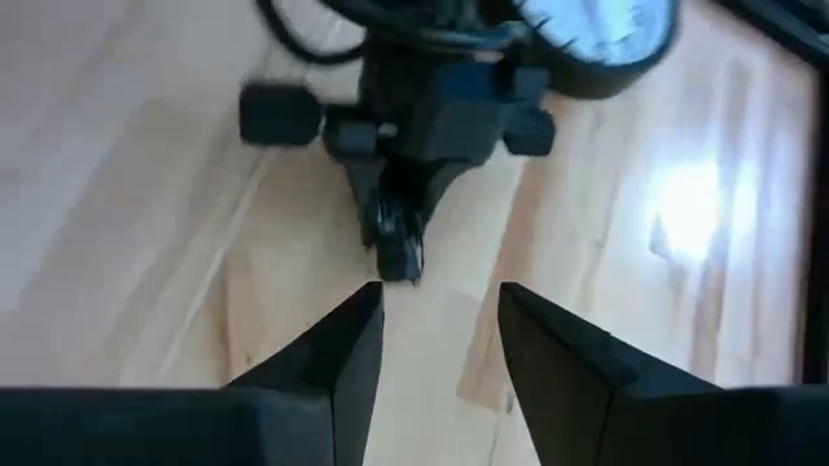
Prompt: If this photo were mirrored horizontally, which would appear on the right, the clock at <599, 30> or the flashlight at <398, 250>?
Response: the flashlight

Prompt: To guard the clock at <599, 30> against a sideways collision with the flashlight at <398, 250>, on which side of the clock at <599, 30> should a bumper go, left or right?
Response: left

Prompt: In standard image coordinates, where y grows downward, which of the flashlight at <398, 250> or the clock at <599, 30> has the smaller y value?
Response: the clock

